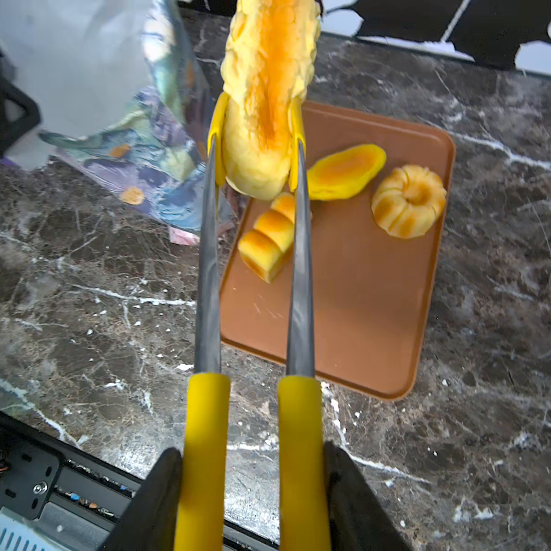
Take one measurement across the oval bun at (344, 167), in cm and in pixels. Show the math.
Physical size ~ 6.1 cm
Endpoints: (339, 152), (354, 195)
Size in the image = sqrt((354 - 339)**2 + (195 - 152)**2) = 46 px
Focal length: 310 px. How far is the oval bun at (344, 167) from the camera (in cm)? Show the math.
Depth = focal length * physical size / size in the image = 310 * 6.1 / 46 = 41.1 cm
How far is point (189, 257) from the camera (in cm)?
45.3
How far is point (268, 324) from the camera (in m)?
0.416
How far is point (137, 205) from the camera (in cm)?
35.2
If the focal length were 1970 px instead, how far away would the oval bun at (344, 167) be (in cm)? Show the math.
Depth = focal length * physical size / size in the image = 1970 * 6.1 / 46 = 261.2 cm
